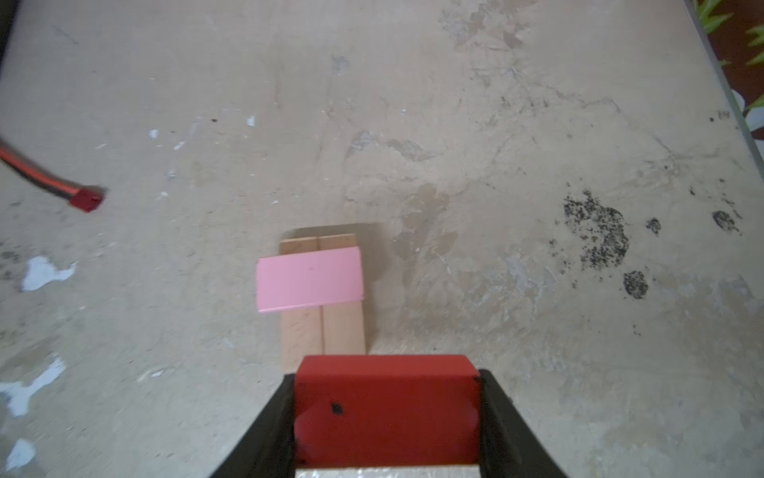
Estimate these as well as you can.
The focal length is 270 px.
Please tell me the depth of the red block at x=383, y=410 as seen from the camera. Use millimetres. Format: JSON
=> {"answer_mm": 84}
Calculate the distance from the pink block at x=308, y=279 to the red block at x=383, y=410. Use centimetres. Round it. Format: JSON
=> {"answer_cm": 9}
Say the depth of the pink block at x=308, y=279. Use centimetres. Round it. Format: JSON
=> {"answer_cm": 15}
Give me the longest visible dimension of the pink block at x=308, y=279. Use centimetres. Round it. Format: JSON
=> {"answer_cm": 6}
